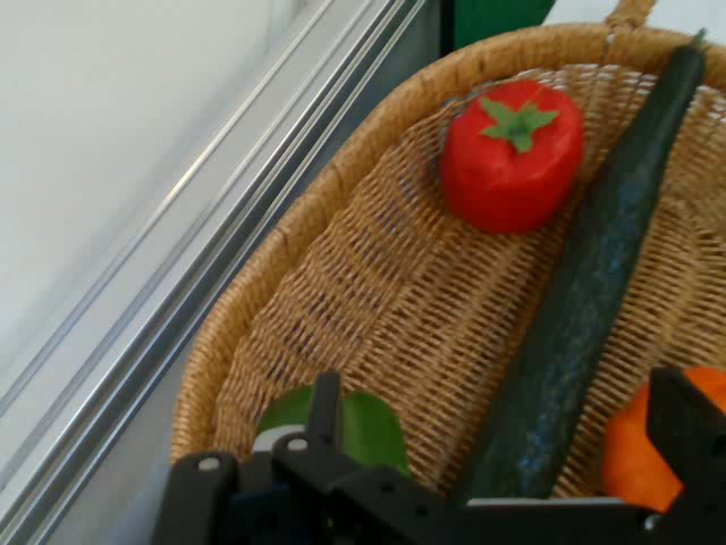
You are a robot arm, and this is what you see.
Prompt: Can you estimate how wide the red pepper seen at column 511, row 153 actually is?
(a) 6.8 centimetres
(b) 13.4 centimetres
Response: a

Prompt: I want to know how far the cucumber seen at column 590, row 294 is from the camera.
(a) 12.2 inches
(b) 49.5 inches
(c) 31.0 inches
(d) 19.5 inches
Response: a

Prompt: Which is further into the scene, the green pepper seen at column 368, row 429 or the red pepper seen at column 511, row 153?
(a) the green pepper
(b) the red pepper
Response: b

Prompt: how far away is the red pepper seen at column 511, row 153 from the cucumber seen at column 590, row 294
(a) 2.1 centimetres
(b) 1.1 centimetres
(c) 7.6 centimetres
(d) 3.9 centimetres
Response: c

